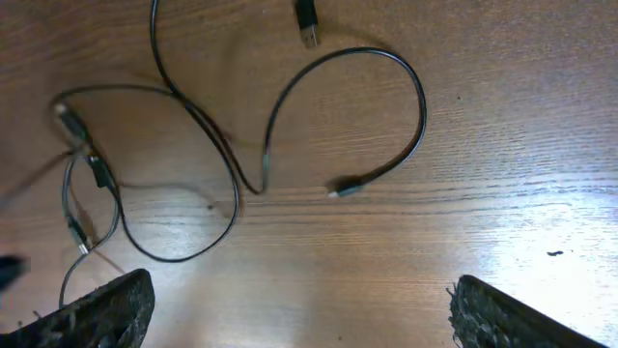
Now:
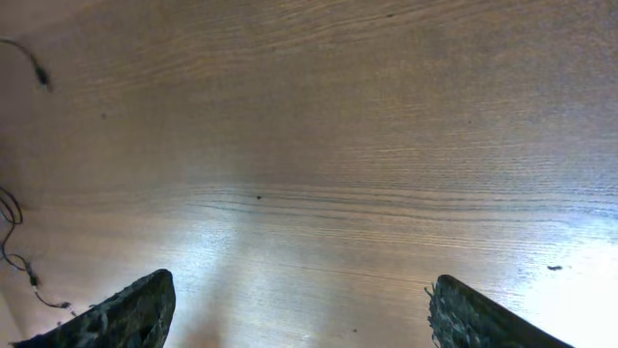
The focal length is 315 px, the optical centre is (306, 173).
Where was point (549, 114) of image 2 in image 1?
[553, 81]
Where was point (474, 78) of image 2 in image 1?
[463, 42]
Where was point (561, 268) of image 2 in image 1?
[562, 253]
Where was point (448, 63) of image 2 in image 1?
[430, 24]
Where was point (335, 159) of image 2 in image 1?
[298, 154]
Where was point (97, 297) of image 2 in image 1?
hidden
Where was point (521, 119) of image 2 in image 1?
[520, 89]
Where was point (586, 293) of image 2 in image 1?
[587, 275]
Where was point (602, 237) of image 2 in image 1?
[606, 216]
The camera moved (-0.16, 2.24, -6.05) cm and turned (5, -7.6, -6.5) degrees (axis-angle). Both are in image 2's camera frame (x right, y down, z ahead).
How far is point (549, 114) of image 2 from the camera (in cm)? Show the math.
Match in image 1: (553, 81)
Lens distortion: small
Corrected for the turn = (553, 81) rotated by (-5, 7.6, 6.5) degrees = (632, 134)
Disparity in x = 632 - 549 = 83 px
Pixels from centre = 632 - 306 = 326 px
Depth = (focal length · move right - pixels from centre · move ahead) / disparity = (315 · (-0.16) - 326 · (-6.05)) / 83 = (-50.4 - (-1972.3)) / 83 = 1921.9 / 83 = 23.2 cm
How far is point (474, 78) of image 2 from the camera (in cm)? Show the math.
Match in image 1: (463, 42)
Lens distortion: small
Corrected for the turn = (463, 42) rotated by (-5, 7.6, 6.5) degrees = (527, 86)
Disparity in x = 527 - 474 = 53 px
Pixels from centre = 527 - 306 = 221 px
Depth = (focal length · move right - pixels from centre · move ahead) / disparity = (315 · (-0.16) - 221 · (-6.05)) / 53 = (-50.4 - (-1337.05)) / 53 = 1286.65 / 53 = 24.3 cm
